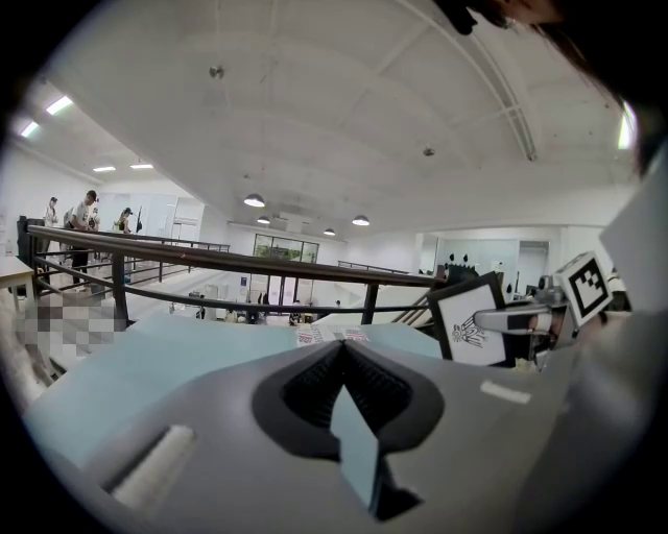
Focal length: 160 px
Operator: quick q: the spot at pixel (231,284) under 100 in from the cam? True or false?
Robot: False.
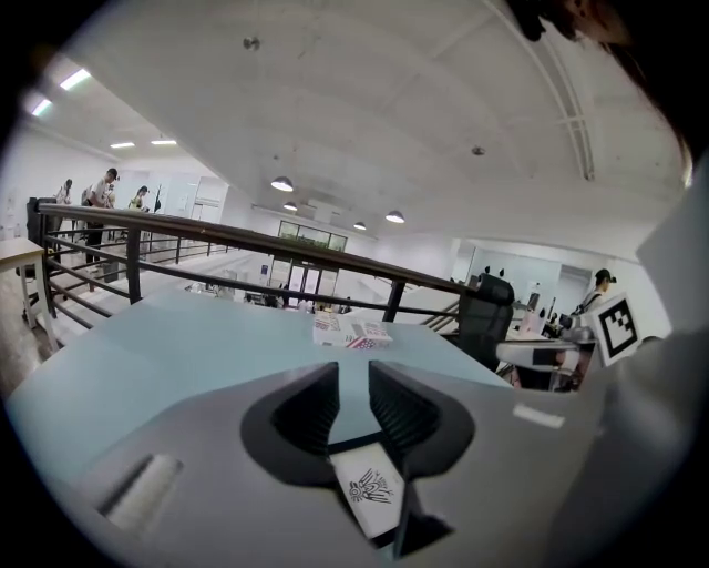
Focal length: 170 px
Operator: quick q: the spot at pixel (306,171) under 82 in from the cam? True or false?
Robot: False.
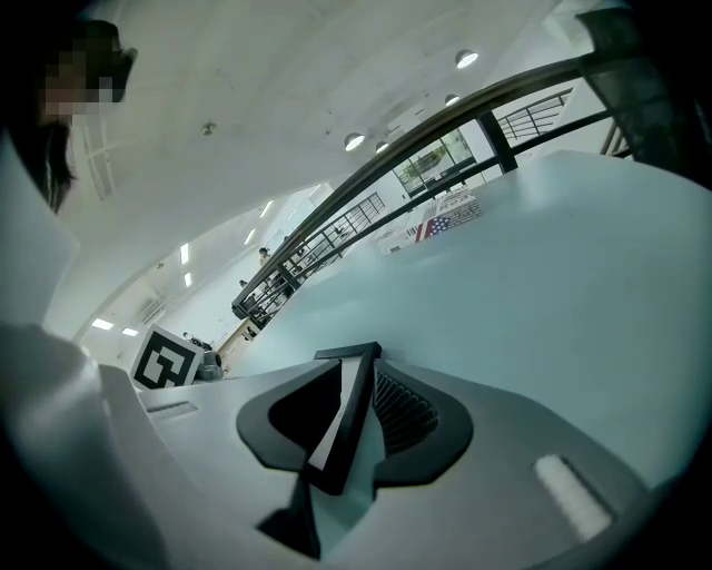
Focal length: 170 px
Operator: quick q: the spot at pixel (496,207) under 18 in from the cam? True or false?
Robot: True.
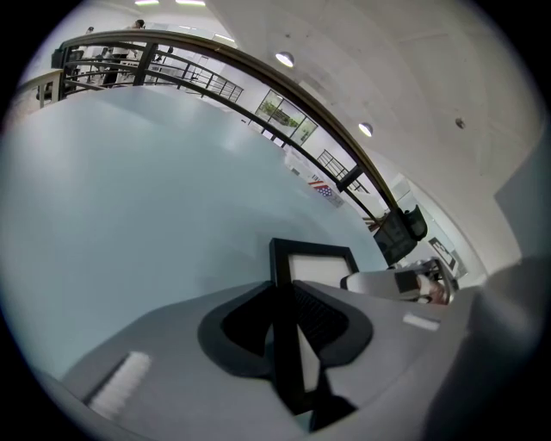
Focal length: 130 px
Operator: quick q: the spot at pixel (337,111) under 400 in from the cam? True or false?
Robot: True.
